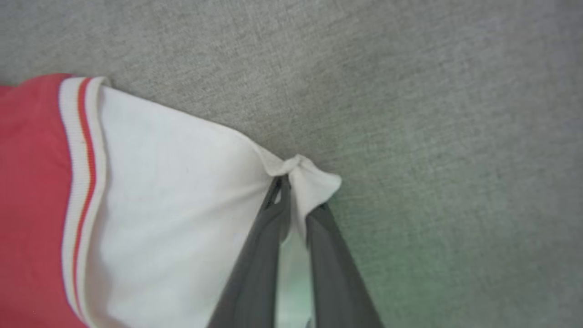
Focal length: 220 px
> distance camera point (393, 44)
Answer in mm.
~85 millimetres
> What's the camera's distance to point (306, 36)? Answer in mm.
~90 millimetres
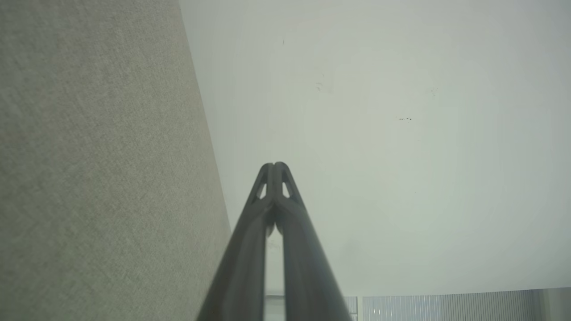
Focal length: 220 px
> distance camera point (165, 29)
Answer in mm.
~256 millimetres
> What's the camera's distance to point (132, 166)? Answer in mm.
~194 millimetres
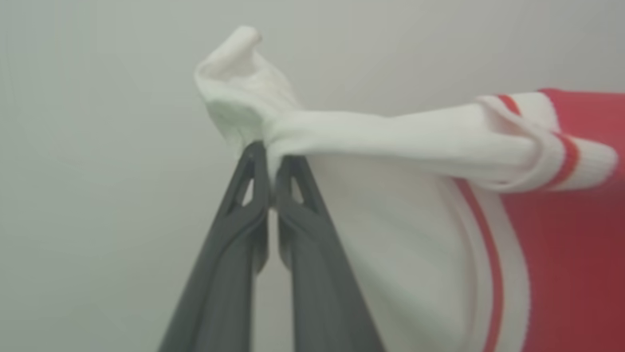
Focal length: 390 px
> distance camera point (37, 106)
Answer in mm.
~318 millimetres
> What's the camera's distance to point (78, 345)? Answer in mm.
~417 millimetres
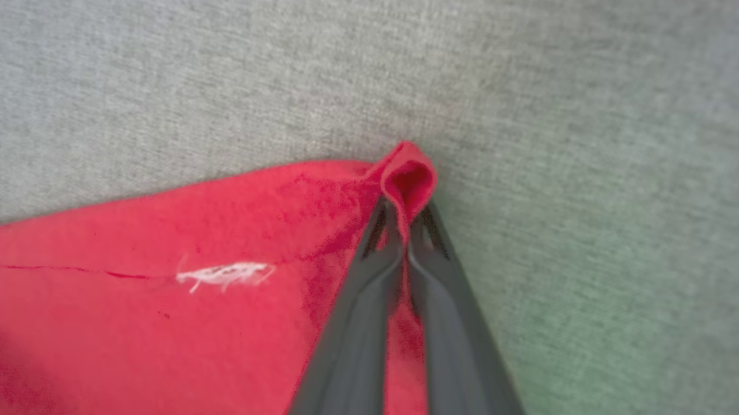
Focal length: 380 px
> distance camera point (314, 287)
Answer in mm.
~109 millimetres
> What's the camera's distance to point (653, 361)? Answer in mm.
~90 millimetres
